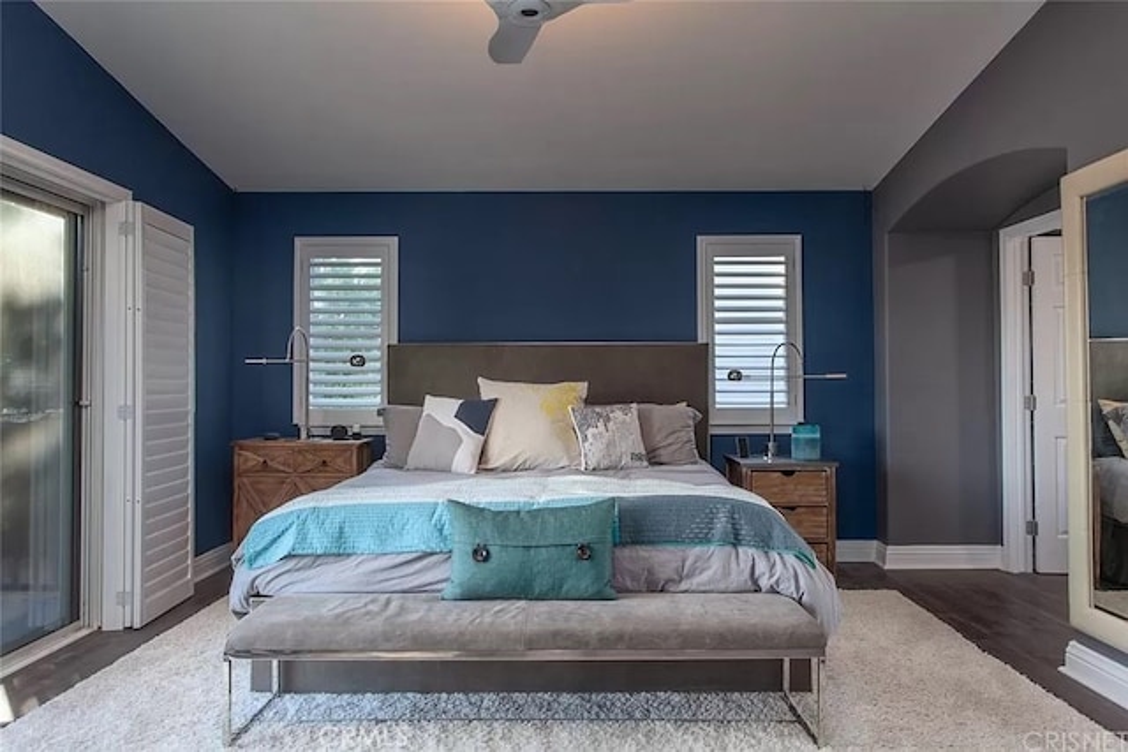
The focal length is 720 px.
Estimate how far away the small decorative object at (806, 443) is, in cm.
446.5
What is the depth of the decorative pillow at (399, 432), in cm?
427.3
